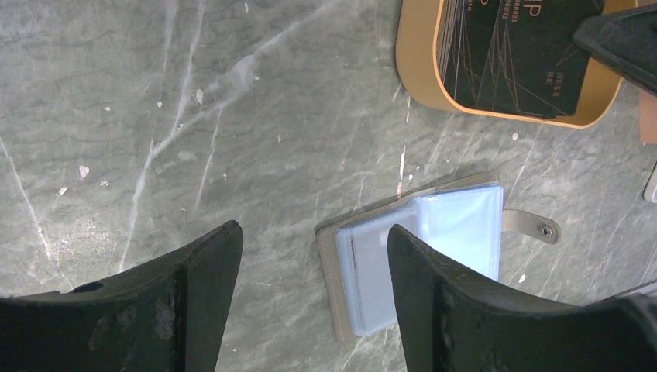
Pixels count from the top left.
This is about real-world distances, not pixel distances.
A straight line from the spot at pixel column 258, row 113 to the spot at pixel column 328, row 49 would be 5.7cm long.
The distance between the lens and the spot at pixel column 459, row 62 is 20.6cm.
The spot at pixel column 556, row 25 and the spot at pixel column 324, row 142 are 16.1cm apart.
